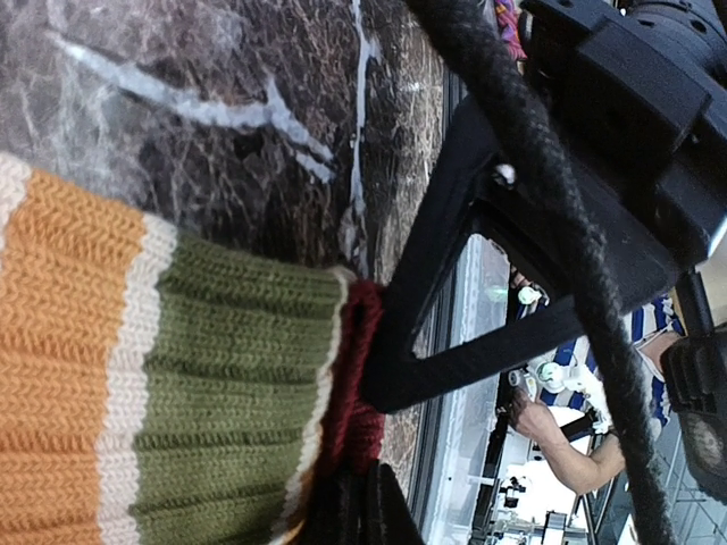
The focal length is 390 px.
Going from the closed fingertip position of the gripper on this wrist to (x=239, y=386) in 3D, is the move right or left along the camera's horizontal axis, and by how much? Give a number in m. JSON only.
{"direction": "left", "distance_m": 0.021}

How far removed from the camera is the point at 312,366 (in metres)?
0.072

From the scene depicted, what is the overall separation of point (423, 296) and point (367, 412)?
0.032 m

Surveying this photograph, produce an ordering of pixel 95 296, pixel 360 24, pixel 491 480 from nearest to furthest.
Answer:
pixel 95 296 < pixel 360 24 < pixel 491 480

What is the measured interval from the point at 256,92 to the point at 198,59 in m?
0.016

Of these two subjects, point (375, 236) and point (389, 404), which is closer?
point (389, 404)

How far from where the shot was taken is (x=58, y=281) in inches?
1.36

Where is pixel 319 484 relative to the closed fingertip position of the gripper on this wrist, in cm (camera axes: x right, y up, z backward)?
(-1.0, 0.8, 1.6)

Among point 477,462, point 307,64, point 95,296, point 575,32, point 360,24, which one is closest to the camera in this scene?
point 95,296

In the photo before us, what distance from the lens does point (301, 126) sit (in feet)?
0.273

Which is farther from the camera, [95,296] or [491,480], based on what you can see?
[491,480]

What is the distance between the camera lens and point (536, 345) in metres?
0.083

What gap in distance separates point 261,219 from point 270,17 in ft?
0.145

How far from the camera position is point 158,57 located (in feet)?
0.156

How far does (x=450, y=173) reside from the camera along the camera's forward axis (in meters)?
0.091

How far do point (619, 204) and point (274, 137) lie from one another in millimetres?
77

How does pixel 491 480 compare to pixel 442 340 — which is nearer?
pixel 442 340

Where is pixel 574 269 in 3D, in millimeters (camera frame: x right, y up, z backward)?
(31, 1, -50)

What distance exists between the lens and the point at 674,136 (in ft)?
0.171

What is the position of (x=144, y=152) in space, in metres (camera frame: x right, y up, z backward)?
(-0.030, 0.017, -0.048)

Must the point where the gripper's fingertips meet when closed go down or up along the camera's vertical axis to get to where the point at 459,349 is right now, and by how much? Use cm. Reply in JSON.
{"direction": "up", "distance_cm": 3.6}

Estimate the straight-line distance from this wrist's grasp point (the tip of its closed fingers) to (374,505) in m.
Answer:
0.023

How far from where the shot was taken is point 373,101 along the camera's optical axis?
4.62 inches

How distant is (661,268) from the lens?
0.220ft

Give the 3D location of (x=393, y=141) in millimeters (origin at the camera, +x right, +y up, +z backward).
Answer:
(14, 48, -134)

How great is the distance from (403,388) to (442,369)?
0.011m

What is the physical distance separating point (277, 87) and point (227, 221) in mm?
32
